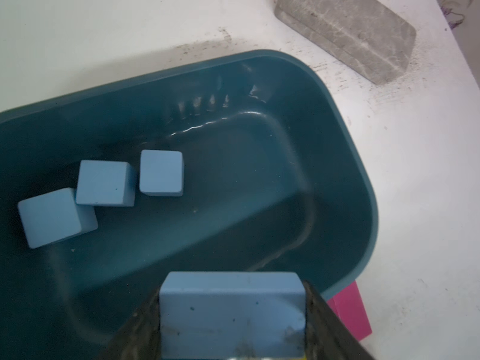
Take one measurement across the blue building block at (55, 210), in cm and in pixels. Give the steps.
True span ≈ 3.1 cm
Opposite edges: (50, 192), (64, 239)
Span in pixels = √((64 − 50)² + (239 − 192)²) = 49 px
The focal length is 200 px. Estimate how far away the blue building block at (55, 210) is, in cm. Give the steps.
Distance from the camera = focal length × true span ÷ span in pixels = 200 × 3.1 ÷ 49 = 12.7 cm
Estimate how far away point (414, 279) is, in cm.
22.0
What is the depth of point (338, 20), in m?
0.217
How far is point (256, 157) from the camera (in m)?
0.201
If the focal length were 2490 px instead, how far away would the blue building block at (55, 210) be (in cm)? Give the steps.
Distance from the camera = focal length × true span ÷ span in pixels = 2490 × 3.1 ÷ 49 = 157.5 cm
